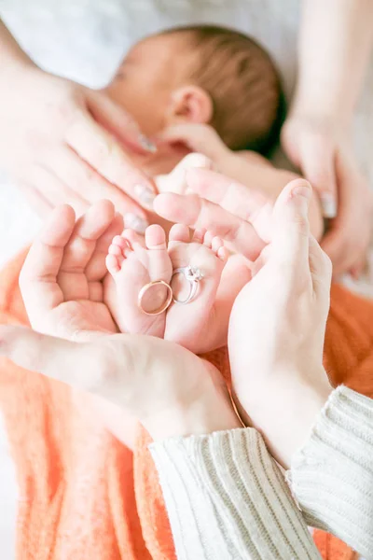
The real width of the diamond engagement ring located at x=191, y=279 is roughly 2.2 cm.
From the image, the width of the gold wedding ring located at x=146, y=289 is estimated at 2.1 cm.
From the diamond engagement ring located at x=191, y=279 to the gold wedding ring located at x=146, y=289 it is 2.6 cm.
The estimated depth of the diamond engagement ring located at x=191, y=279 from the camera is 44.8 cm.
